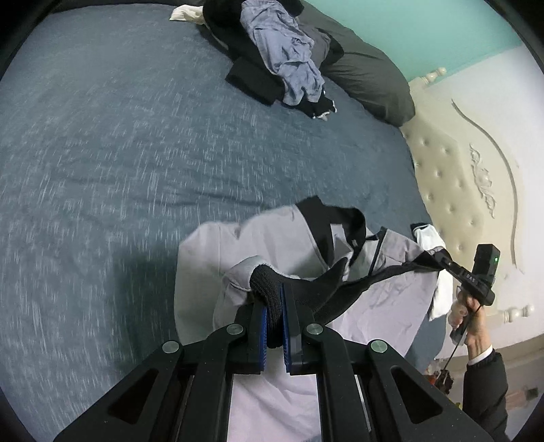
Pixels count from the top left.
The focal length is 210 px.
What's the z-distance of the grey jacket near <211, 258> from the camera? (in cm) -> That's 20.1 cm.
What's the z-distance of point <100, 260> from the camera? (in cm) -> That's 13.8 cm.
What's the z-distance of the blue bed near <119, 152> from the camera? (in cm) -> That's 16.8 cm.
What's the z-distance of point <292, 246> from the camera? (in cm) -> That's 26.8 cm.
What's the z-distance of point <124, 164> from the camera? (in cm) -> That's 17.1 cm.
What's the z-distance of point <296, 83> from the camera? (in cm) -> That's 35.5 cm.
